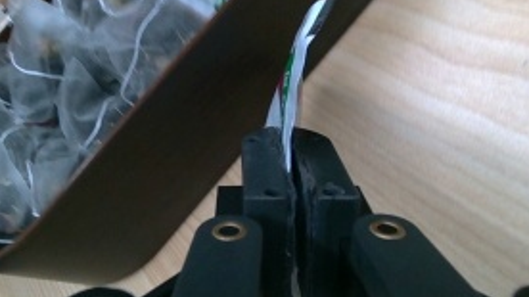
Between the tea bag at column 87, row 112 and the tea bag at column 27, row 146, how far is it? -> 3.0 centimetres.
